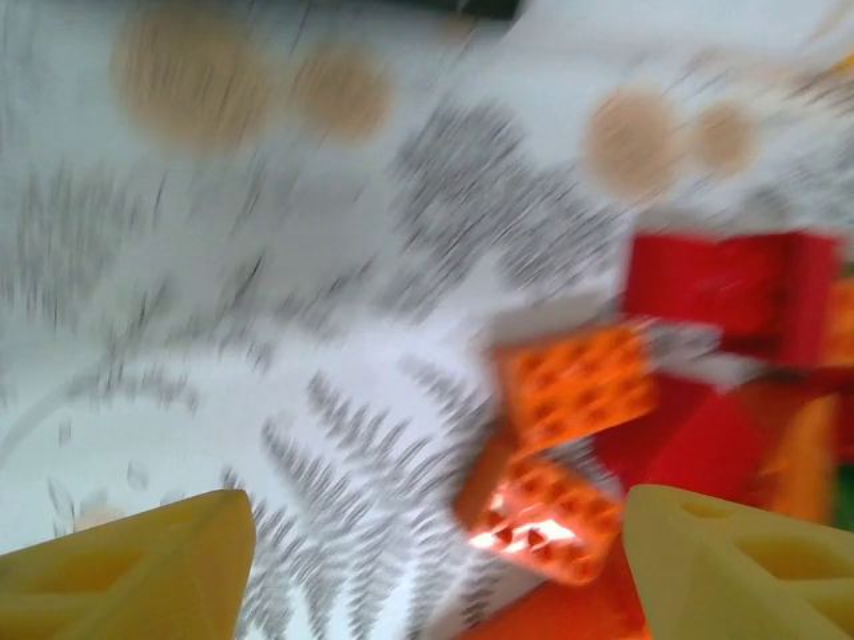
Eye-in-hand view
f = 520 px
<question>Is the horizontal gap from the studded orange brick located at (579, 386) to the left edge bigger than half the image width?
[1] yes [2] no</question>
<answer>1</answer>
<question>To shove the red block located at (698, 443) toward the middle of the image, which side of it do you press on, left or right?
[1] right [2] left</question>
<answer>1</answer>
